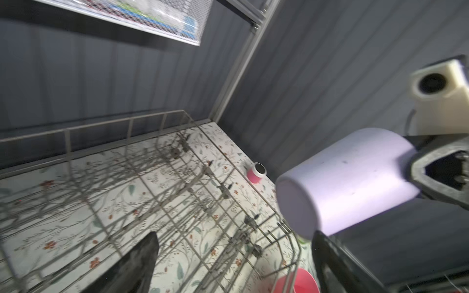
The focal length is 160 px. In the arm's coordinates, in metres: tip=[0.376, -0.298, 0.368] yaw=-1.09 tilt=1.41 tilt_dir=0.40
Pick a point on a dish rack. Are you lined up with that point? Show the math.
Dish rack: at (170, 192)
Where the gripper would land, going straight down: below the image
Offset right in the image ≈ -0.034 m
Offset up in the image ≈ 0.262 m
Image right, in the arm's axes = (cos(yaw), sin(yaw)) = (cos(-1.09), sin(-1.09)) = (0.462, -0.887)
Image up, in the arm's axes = (-sin(yaw), cos(yaw)) = (0.887, 0.462)
Move = offset right × image right + offset up × image up = -0.034 × (0.462, -0.887) + 0.262 × (0.887, 0.462) = (0.217, 0.151) m
New position = tip + move = (0.376, -0.298) + (0.217, 0.151) = (0.593, -0.147) m
Distance to move = √(0.217² + 0.151²) = 0.264 m
Lined up (within 0.02 m)? 0.264 ≥ 0.02, so no
